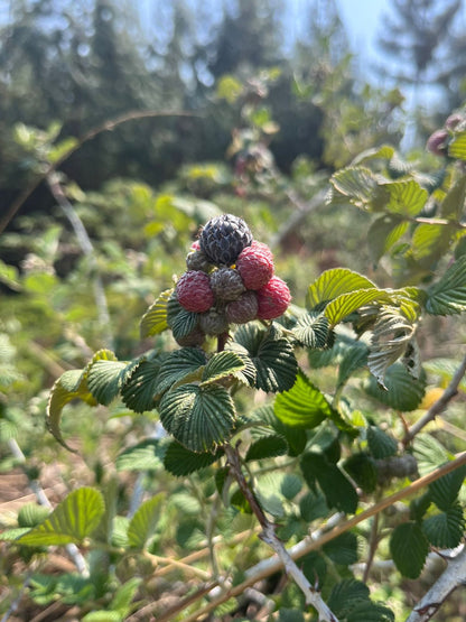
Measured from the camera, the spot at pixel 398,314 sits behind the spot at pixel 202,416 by 2.3 centimeters.
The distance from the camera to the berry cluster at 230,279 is 14.7 centimeters.
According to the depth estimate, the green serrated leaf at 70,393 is 16.7 centimeters from the camera.
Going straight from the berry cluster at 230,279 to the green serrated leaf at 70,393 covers 6.1 centimeters.
